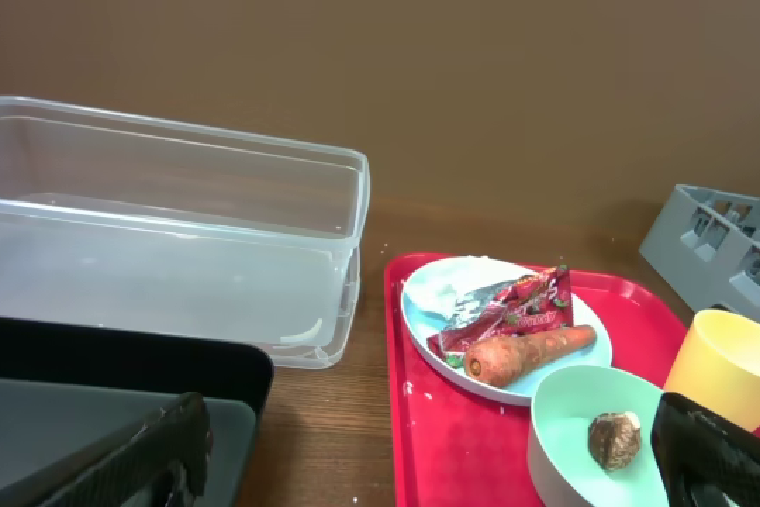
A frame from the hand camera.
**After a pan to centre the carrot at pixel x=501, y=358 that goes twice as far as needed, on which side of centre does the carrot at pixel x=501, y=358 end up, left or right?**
left

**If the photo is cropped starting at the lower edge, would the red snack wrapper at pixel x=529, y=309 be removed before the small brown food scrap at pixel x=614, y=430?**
no

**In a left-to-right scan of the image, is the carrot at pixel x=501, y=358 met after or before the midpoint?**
after

